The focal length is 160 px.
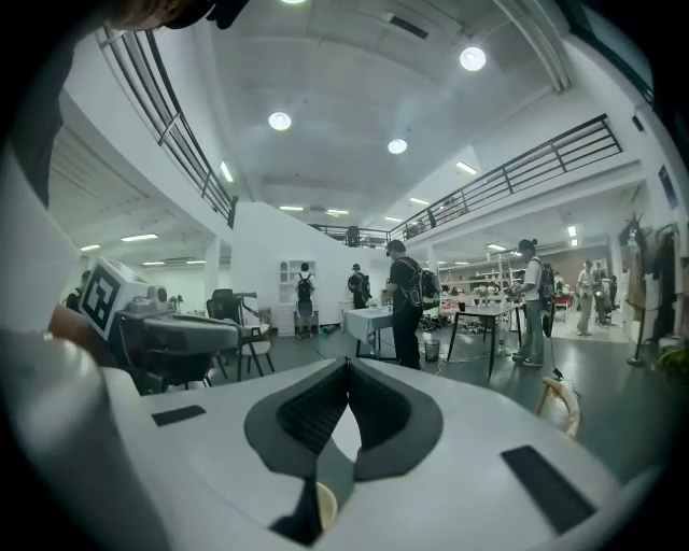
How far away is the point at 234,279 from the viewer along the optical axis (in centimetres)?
395.1

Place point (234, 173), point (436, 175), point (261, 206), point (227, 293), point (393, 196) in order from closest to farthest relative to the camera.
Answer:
point (227, 293) → point (261, 206) → point (234, 173) → point (436, 175) → point (393, 196)

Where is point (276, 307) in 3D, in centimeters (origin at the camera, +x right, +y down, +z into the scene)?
(-197.5, 87.7, 422.3)

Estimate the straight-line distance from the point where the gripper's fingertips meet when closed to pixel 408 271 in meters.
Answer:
1.792

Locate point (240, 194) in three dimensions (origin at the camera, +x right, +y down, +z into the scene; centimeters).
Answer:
(-504.9, -382.8, 638.1)

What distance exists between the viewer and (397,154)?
5.036m

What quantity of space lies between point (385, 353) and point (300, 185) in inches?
287.65

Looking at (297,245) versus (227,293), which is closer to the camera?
(227,293)

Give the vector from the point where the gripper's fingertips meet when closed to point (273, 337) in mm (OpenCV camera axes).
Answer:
(-1838, 1495, 3611)

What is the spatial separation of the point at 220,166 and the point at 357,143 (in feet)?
14.496

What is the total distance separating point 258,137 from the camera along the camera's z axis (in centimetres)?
375.8

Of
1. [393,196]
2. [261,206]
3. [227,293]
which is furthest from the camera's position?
[393,196]

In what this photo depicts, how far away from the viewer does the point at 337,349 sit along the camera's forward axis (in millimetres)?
2978

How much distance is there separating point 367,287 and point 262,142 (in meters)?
5.701

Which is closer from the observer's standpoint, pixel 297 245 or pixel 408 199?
pixel 297 245

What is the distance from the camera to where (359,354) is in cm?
253.4

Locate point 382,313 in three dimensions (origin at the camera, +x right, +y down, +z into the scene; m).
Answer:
(0.486, 0.536, 2.215)

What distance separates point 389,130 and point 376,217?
19.029 ft

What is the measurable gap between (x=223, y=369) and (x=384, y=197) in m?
8.851

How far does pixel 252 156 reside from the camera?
4.482 m

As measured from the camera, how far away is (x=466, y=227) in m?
3.792

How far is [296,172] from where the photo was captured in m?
5.817

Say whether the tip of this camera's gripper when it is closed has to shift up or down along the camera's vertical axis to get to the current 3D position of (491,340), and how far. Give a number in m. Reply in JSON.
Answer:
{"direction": "down", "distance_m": 0.753}

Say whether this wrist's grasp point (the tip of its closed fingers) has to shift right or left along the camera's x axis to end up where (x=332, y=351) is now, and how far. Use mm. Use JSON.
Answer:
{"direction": "left", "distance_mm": 288}

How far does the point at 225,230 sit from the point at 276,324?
112.75 inches

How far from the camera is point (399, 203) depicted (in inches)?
327.97
